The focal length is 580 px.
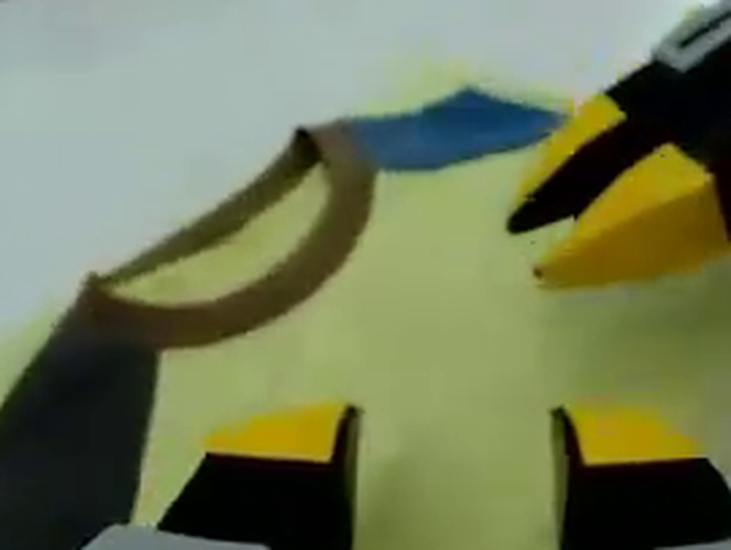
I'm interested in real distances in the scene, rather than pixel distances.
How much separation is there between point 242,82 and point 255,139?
80mm

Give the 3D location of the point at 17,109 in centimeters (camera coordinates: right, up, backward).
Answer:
(-26.6, 10.6, -36.3)

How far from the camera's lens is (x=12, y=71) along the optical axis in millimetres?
429

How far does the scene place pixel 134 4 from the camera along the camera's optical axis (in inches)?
21.41

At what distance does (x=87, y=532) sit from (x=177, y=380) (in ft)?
0.20

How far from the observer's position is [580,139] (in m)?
0.15

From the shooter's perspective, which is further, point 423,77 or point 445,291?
point 423,77

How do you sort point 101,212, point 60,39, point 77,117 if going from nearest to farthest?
point 101,212, point 77,117, point 60,39

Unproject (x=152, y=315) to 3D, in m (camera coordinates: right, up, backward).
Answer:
(-0.078, -0.017, -0.201)

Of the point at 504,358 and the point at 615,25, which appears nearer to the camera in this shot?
the point at 504,358

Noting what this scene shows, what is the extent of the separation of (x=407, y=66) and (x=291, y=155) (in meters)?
0.12

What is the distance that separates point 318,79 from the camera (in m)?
0.34

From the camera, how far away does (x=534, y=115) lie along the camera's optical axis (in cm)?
27.8

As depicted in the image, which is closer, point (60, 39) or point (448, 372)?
point (448, 372)

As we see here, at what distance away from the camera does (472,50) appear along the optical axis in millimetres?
355

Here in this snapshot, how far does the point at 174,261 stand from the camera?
223 millimetres

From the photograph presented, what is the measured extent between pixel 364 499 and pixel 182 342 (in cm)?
8.4

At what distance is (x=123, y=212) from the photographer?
0.827ft

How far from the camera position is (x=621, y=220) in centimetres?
12.2

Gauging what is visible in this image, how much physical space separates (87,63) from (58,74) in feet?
0.09

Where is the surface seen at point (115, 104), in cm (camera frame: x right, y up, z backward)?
(-17.0, 10.4, -34.5)

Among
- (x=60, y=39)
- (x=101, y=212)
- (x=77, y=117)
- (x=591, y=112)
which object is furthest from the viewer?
(x=60, y=39)

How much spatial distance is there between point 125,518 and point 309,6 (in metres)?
0.43
